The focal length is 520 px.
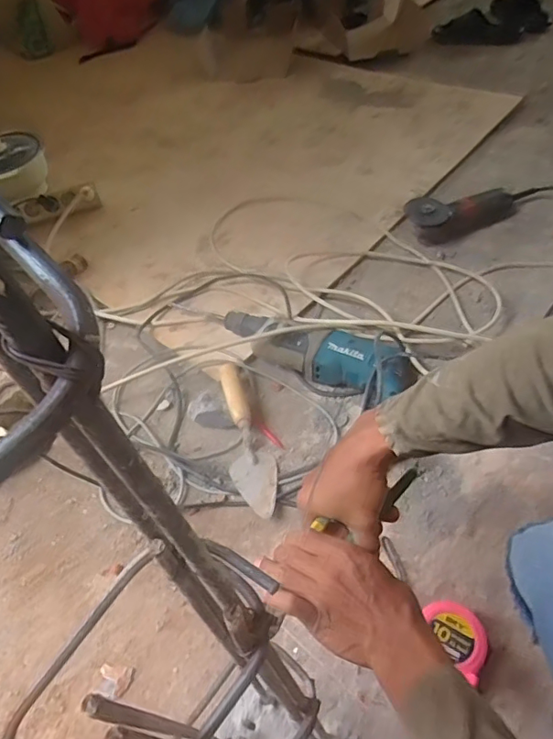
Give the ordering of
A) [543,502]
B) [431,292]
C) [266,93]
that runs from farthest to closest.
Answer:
[266,93]
[431,292]
[543,502]

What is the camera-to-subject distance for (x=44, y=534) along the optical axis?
77.6 centimetres

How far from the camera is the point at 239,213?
3.908 feet

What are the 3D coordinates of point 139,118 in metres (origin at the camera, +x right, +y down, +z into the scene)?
(-0.390, -0.714, 1.479)

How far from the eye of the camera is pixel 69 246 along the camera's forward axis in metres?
1.148

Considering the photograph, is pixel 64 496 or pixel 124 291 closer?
pixel 64 496

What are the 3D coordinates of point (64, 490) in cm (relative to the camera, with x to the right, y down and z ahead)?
(-33.1, 19.0, 81.1)

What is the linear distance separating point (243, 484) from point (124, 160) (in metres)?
0.984

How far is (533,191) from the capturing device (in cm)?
117.2

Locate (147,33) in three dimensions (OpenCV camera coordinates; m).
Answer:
(-0.408, -1.065, 1.648)

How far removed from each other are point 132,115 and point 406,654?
5.011 ft

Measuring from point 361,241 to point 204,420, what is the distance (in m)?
0.545

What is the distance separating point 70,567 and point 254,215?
2.653 feet

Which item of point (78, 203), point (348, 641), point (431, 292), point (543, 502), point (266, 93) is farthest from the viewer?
point (266, 93)

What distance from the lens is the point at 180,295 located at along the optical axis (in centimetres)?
104.0

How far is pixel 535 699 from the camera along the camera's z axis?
0.610 meters

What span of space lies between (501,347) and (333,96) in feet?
4.413

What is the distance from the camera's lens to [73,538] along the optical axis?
30.10 inches

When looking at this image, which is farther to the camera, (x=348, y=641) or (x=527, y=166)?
(x=527, y=166)

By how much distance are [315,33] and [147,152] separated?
75.4 cm

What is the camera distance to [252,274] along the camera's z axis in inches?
41.33

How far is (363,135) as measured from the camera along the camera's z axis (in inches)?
54.91

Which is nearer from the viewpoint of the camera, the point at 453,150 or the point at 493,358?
the point at 493,358
